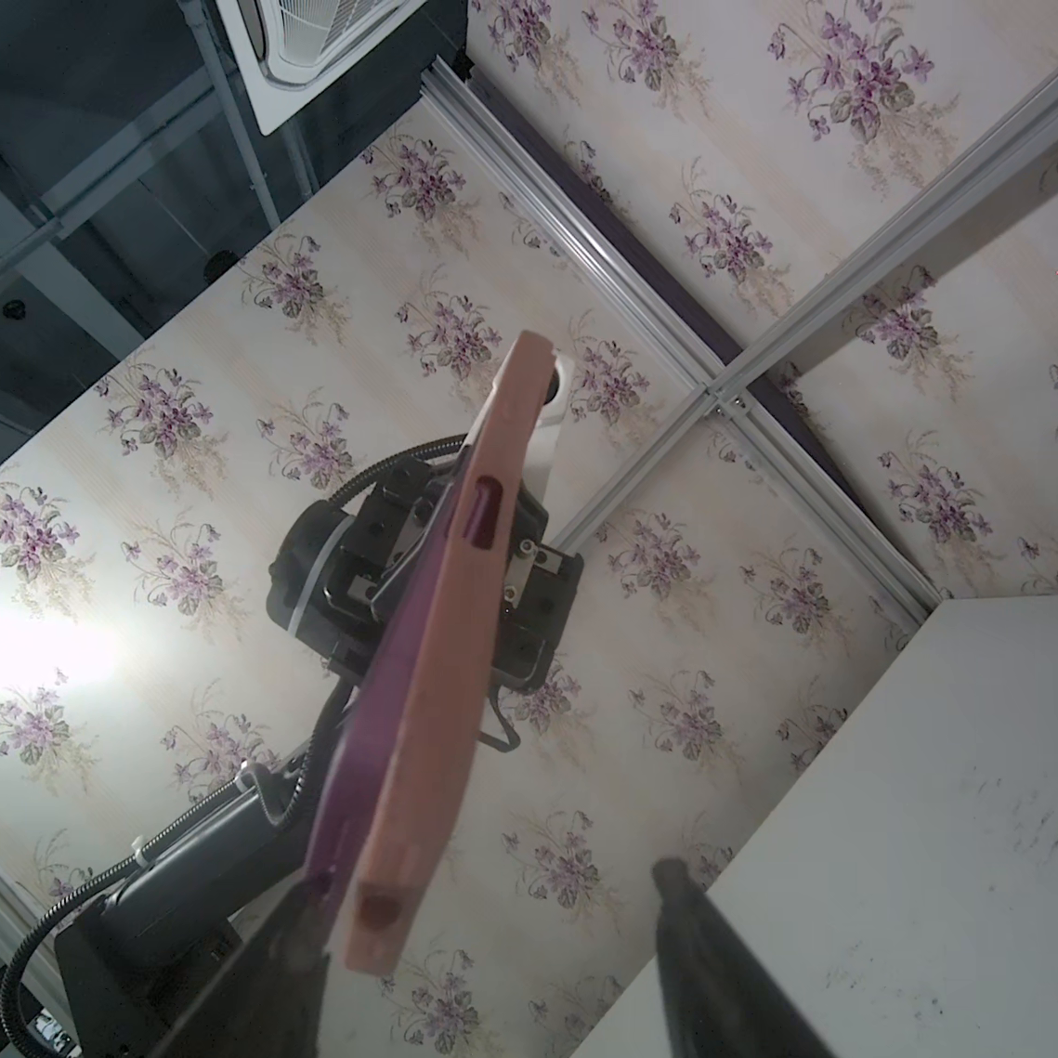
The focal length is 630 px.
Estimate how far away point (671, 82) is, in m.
0.676
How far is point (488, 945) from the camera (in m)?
0.761
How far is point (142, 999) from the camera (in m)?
0.398
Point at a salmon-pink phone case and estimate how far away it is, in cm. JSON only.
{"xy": [443, 745], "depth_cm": 8.4}
